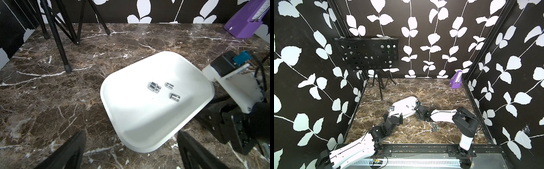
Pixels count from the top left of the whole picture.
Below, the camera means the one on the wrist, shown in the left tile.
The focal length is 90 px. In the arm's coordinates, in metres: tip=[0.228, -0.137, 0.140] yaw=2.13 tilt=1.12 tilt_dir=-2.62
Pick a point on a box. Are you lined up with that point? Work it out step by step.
Box: at (146, 120)
Where the gripper would land if it went straight down: (129, 143)
Offset right in the image ≈ 0.042 m
Offset up in the image ≈ 0.052 m
Image right, in the arm's axes = (cos(yaw), sin(yaw)) = (cos(2.13), sin(2.13)) = (-0.531, 0.848)
Image up, in the arm's axes = (-sin(yaw), cos(yaw)) = (-0.848, -0.531)
Move = offset right * image right + offset up * image up = 0.042 * (-0.531, 0.848) + 0.052 * (-0.848, -0.531) = (-0.066, 0.008) m
Target = tip + move = (0.228, -0.137) + (-0.066, 0.008) = (0.162, -0.129) m
Length of the move = sqrt((-0.066)^2 + 0.008^2) = 0.066 m
Lined up (within 0.02 m)? 0.066 >= 0.02, so no
